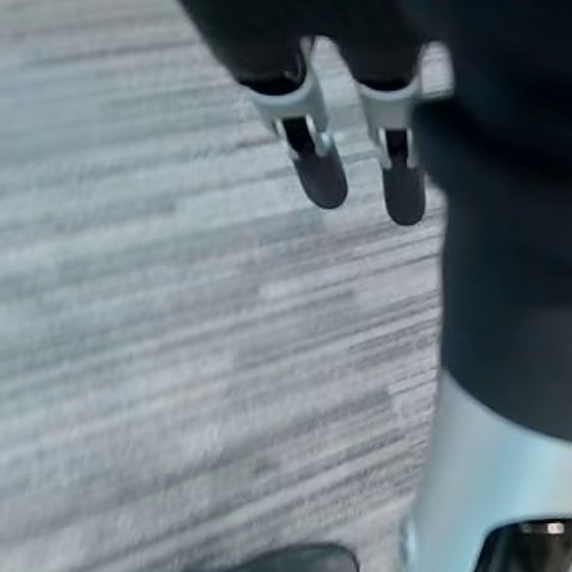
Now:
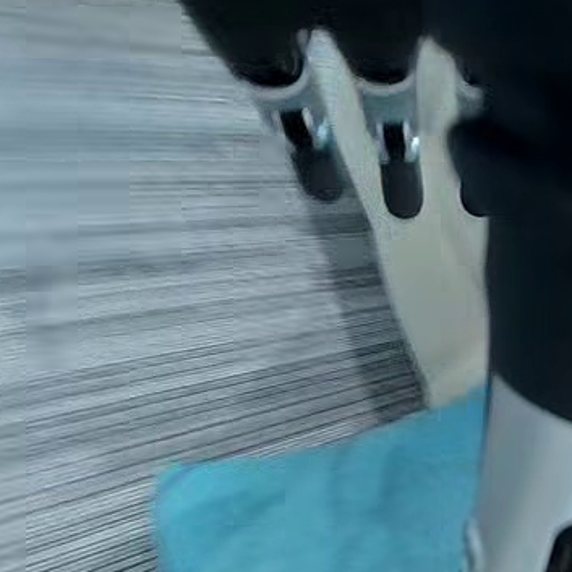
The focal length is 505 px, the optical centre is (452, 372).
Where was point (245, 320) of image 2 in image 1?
hidden
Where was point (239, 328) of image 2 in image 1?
hidden
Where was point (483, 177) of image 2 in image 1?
on the gripper
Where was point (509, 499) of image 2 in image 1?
on the gripper
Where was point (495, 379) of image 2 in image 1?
on the gripper
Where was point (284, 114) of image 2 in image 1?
on the gripper
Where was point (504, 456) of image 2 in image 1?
on the gripper
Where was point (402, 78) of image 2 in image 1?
on the gripper
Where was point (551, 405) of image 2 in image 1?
on the gripper
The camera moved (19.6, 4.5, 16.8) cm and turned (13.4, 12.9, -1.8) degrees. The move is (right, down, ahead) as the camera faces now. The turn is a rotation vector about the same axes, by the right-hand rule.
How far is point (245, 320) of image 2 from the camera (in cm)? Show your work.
Match in image 1: hidden, so can't triangulate
Depth ~ 63.4 cm
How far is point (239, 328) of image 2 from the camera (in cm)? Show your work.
Match in image 1: hidden, so can't triangulate
Depth ~ 62.8 cm
